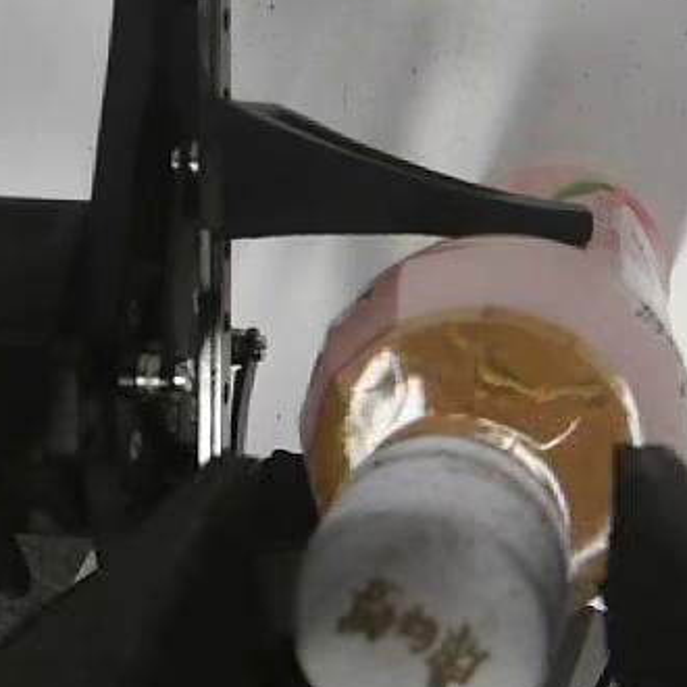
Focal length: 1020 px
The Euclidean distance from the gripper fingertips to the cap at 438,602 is 19 millimeters.
